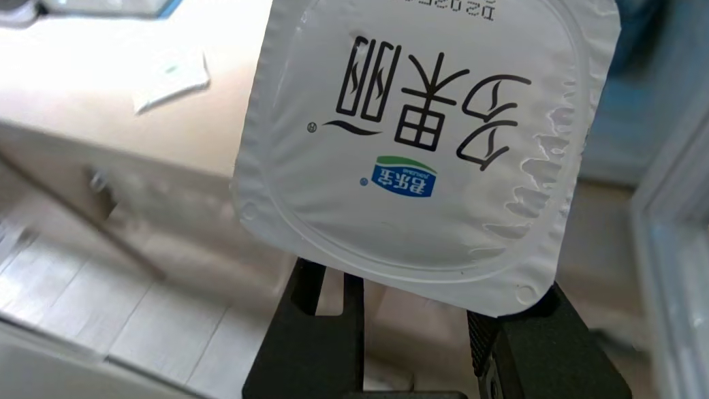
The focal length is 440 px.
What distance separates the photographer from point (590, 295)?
441mm

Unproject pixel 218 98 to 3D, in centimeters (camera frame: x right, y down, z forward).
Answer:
(-22.3, -16.6, 74.3)

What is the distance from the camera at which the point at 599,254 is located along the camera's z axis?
0.458 metres

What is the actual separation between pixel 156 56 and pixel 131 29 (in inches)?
3.27

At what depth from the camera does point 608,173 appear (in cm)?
46.1

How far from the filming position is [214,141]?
680 mm

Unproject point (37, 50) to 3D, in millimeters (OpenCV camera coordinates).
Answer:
(-660, -311, 953)

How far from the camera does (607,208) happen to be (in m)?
0.471

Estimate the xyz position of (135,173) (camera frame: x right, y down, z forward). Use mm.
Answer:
(-337, -39, 697)

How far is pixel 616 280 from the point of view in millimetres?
442

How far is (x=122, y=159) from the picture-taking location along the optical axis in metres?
0.704

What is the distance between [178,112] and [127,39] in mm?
277

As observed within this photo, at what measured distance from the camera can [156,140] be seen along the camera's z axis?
70.8 centimetres

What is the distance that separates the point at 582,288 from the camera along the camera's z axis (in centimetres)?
44.5
